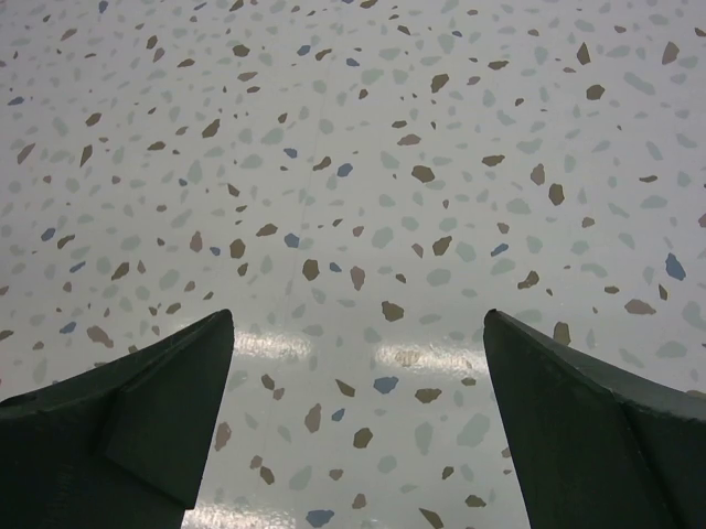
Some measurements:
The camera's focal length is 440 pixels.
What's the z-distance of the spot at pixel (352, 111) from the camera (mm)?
Estimated at 416 millimeters.
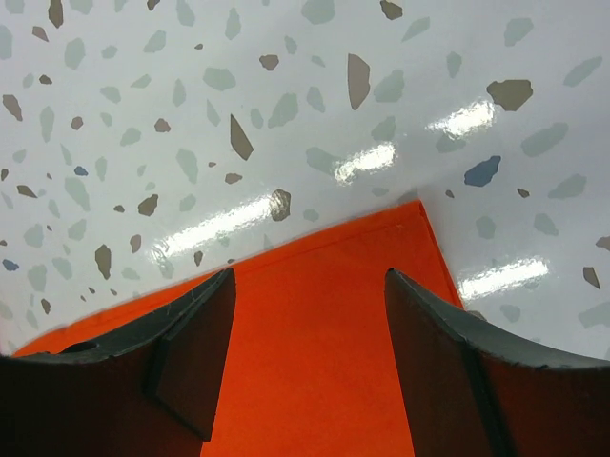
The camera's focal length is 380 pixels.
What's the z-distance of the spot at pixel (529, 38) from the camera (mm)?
Estimated at 172 millimeters.
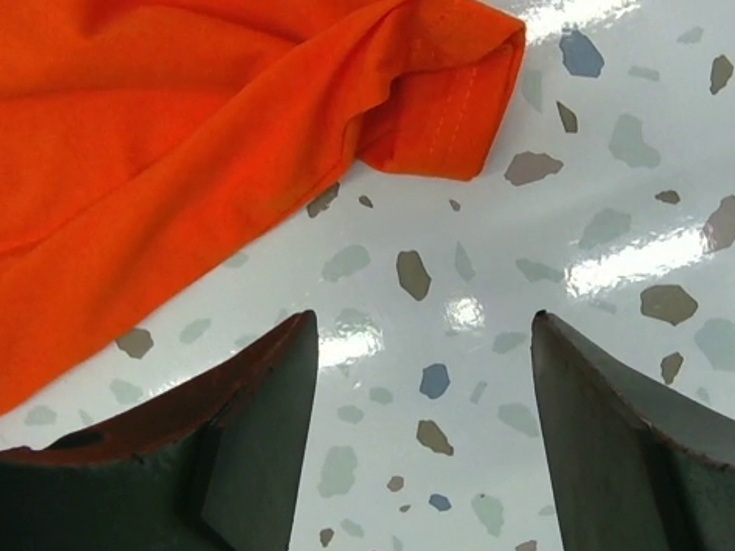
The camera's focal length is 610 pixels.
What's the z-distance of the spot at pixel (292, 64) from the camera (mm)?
Estimated at 209 millimeters.
